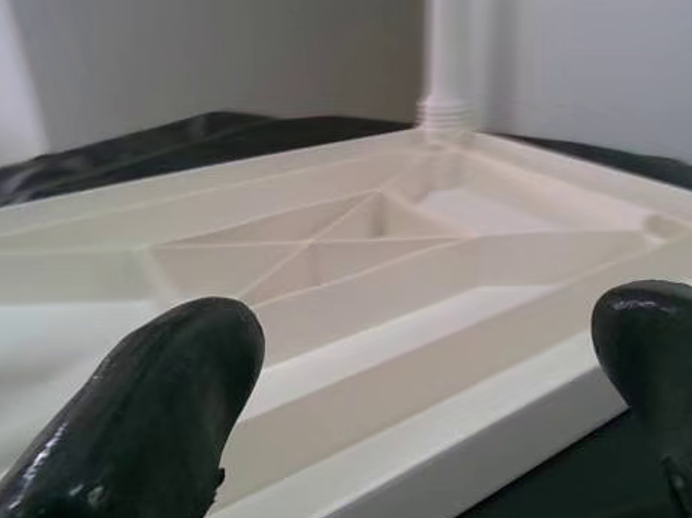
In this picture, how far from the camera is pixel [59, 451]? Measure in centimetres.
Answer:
~6.3 cm.
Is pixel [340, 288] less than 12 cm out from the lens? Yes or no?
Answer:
No.
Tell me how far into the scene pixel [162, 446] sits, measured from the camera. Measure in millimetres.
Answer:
~69 mm.
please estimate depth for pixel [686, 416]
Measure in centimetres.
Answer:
~7.4 cm.
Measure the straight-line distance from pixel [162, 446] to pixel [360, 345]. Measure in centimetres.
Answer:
~19.6 cm.
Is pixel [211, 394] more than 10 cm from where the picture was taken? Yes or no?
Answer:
No.
